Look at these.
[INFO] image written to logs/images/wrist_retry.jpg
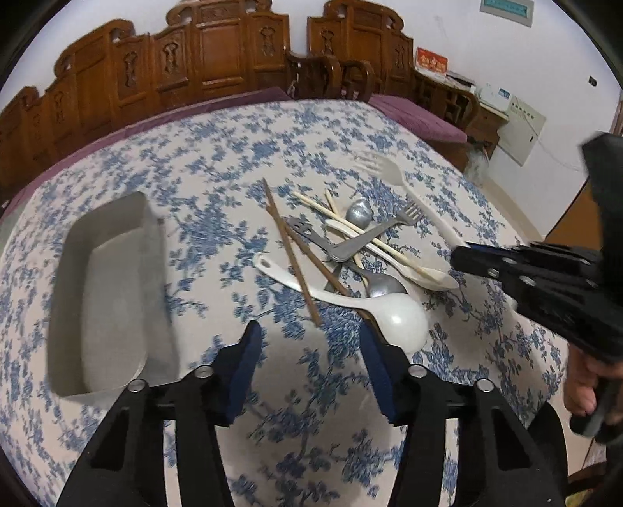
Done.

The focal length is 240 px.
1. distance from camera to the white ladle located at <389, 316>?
~0.187 meters
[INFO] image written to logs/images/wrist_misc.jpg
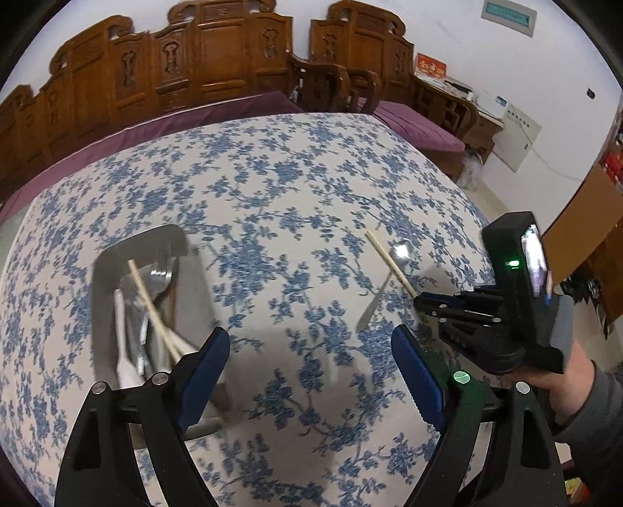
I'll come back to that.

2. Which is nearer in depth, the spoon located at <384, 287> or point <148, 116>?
the spoon located at <384, 287>
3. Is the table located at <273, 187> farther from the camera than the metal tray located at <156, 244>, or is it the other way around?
the table
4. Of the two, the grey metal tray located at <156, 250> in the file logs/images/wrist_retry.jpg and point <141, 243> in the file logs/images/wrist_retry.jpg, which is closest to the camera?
point <141, 243> in the file logs/images/wrist_retry.jpg
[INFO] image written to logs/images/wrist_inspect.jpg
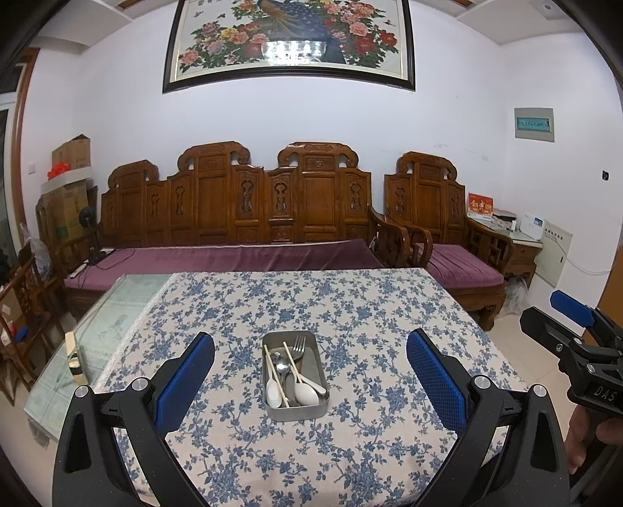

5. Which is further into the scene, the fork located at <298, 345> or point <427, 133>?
point <427, 133>
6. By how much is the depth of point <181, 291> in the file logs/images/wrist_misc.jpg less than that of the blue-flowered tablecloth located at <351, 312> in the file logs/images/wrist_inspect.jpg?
0.467 meters
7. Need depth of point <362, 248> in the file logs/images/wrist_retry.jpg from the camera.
~0.233 meters
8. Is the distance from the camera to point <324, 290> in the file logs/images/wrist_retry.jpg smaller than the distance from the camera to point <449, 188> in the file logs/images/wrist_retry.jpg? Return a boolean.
true
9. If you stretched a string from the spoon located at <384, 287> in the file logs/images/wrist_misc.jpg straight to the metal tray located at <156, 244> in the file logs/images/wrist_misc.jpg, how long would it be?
~0.270 meters
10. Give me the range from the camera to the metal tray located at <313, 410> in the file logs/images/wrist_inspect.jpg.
~0.373 meters
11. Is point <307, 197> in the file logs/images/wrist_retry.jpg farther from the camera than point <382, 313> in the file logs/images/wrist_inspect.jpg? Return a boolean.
false
